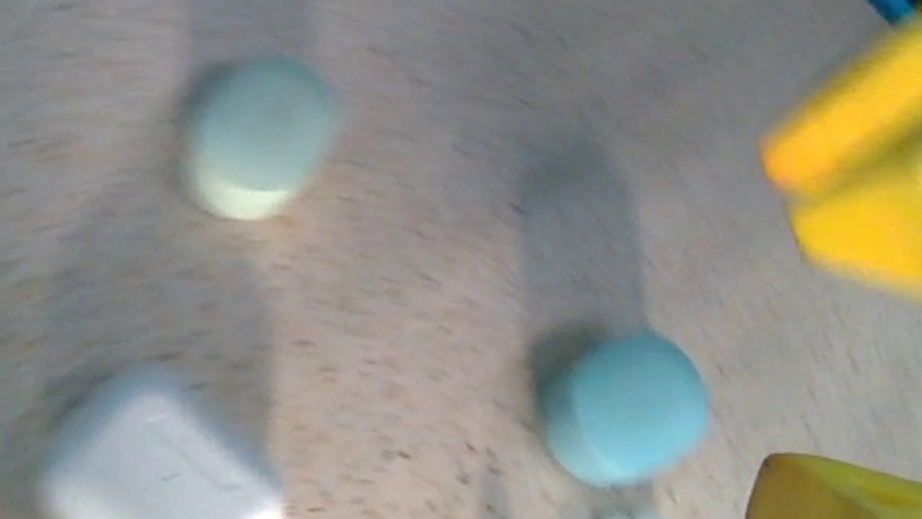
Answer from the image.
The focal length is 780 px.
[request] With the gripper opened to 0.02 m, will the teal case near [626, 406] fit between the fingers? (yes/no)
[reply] No
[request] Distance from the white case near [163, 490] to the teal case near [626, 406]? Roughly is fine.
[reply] Approx. 0.15 m
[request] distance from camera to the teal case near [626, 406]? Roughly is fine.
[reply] Approx. 0.25 m
